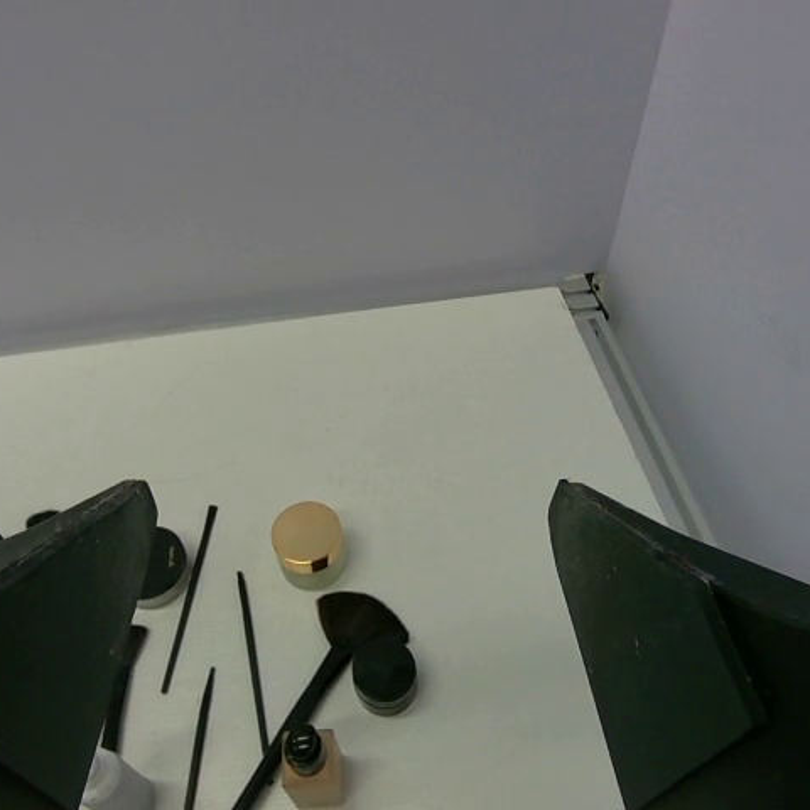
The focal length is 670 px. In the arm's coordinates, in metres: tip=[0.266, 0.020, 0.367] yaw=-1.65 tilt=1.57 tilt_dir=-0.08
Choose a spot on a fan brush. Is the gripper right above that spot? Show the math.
Fan brush: at (353, 623)
Spot straight below the gripper: (402, 807)
Gap right in the image ≈ -0.031 m
Gap up in the image ≈ 0.123 m
Image right, in the arm's axes = (cos(yaw), sin(yaw)) = (cos(-1.65), sin(-1.65)) = (-0.079, -0.997)
Image up, in the arm's axes = (-sin(yaw), cos(yaw)) = (0.997, -0.079)
Move = gap right · image right + gap up · image up = -0.031 · (-0.079, -0.997) + 0.123 · (0.997, -0.079) = (0.125, 0.021) m
Goal = tip + move = (0.266, 0.020) + (0.125, 0.021) = (0.391, 0.041) m
Length of the move = √(0.125² + 0.021²) = 0.127 m
Lined up (within 0.02 m)? 0.127 ≥ 0.02, so no
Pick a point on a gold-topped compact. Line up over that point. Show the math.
Gold-topped compact: at (307, 540)
Spot straight below the gripper: (402, 807)
Gap right in the image ≈ -0.062 m
Gap up in the image ≈ 0.174 m
Image right, in the arm's axes = (cos(yaw), sin(yaw)) = (cos(-1.65), sin(-1.65)) = (-0.079, -0.997)
Image up, in the arm's axes = (-sin(yaw), cos(yaw)) = (0.997, -0.079)
Move = gap right · image right + gap up · image up = -0.062 · (-0.079, -0.997) + 0.174 · (0.997, -0.079) = (0.178, 0.048) m
Goal = tip + move = (0.266, 0.020) + (0.178, 0.048) = (0.444, 0.068) m
Length of the move = √(0.178² + 0.048²) = 0.184 m
Lined up to begin with (within 0.02 m)? 0.184 ≥ 0.02, so no
